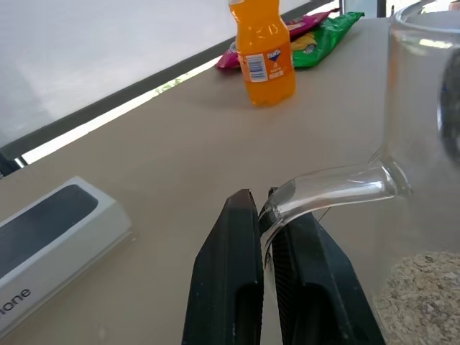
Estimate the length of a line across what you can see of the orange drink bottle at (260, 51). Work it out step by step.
Real span ≈ 6.5 cm
Endpoints: (238, 55), (290, 46)
Apparent span = √((290 - 238)² + (55 - 46)²) = 53 px
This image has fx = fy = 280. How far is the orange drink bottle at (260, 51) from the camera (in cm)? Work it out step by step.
Depth = focal length · real span / apparent span = 280 · 6.5 / 53 = 34.3 cm
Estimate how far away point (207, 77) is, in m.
0.551
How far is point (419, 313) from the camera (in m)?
0.107
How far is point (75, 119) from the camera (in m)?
0.606
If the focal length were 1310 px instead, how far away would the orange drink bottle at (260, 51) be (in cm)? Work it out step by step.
Depth = focal length · real span / apparent span = 1310 · 6.5 / 53 = 160.7 cm
